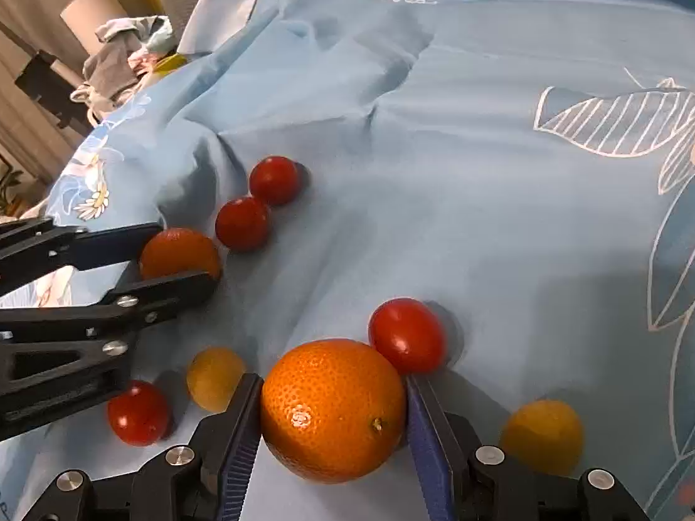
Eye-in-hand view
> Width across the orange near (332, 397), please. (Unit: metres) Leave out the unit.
0.040
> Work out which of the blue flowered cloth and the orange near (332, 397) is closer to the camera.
orange
